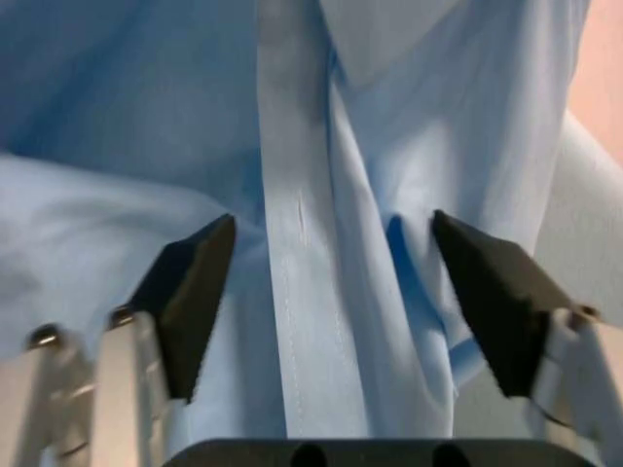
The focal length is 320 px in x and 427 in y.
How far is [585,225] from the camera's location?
399 mm

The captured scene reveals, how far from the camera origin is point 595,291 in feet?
1.273

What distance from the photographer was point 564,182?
41.3 centimetres

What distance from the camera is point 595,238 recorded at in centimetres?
39.5

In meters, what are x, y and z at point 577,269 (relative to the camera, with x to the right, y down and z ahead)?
(0.341, 0.035, 0.397)

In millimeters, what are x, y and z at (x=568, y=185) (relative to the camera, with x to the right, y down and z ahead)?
(340, -45, 411)

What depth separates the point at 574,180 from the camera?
41.1 cm

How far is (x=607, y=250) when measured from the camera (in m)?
0.390

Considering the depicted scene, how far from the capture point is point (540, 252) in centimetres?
41.4

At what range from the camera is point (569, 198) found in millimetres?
408

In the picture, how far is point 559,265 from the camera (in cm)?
40.5
